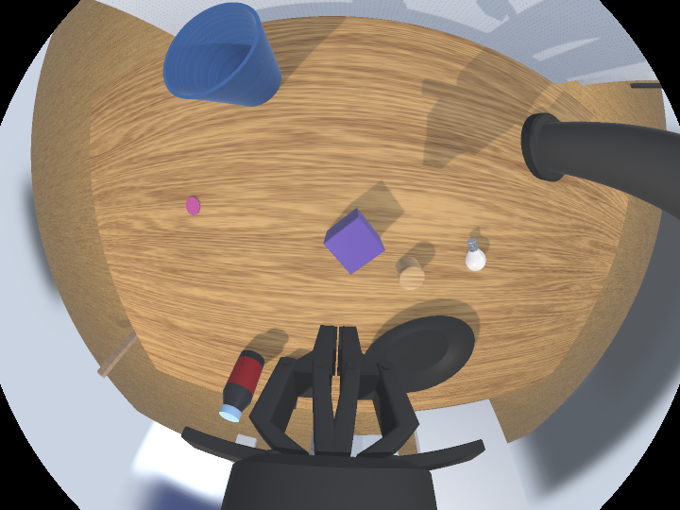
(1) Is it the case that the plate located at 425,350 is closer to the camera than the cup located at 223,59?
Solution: Nope.
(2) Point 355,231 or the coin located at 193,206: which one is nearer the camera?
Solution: Looks like point 355,231.
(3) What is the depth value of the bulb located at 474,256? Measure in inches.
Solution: Looks like 9.0 inches.
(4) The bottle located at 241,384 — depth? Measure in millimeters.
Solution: Depth: 264 millimeters.
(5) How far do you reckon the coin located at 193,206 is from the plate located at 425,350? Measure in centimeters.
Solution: Straight line: 38.2 centimeters.
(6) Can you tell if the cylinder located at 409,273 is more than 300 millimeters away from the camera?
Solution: Nope.
